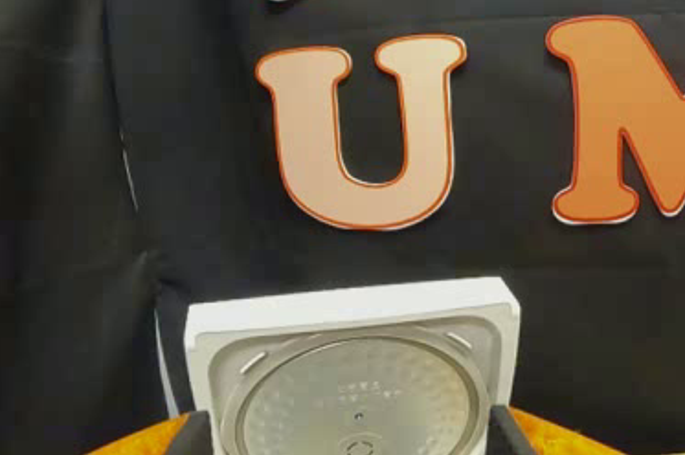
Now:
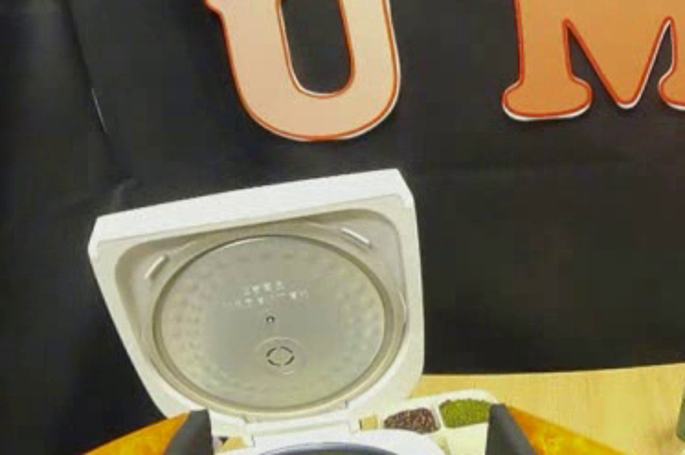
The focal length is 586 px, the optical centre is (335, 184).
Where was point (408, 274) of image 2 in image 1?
[500, 377]
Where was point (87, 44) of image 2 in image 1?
[123, 101]
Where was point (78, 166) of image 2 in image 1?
[103, 230]
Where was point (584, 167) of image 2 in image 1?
[622, 269]
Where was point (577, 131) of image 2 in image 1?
[619, 235]
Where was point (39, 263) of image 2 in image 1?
[55, 328]
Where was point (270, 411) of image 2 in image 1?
out of view
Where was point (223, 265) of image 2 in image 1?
[322, 363]
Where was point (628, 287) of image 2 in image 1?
[652, 382]
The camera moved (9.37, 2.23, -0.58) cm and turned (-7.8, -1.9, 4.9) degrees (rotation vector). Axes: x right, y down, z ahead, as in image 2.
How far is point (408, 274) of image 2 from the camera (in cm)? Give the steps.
In image 1: (500, 377)
Lens distortion: too large to triangulate
Depth ≈ 40.0 cm
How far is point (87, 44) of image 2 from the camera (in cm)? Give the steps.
In image 1: (123, 101)
Lens distortion: too large to triangulate
Depth ≈ 101.8 cm
